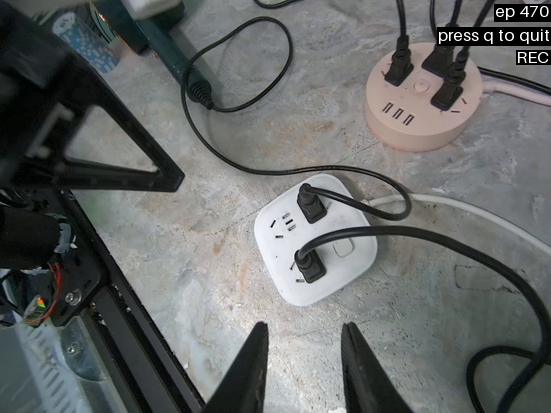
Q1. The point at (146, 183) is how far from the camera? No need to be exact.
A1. 16cm.

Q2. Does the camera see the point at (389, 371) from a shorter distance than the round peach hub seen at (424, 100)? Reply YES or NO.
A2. YES.

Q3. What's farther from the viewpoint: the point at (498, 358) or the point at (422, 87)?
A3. The point at (422, 87).

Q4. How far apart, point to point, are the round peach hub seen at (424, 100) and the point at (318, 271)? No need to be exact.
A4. 19cm.

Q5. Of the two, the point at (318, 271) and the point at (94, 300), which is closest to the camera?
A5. The point at (318, 271).

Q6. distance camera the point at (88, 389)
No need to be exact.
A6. 26cm.

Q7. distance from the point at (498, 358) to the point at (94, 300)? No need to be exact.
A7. 40cm.

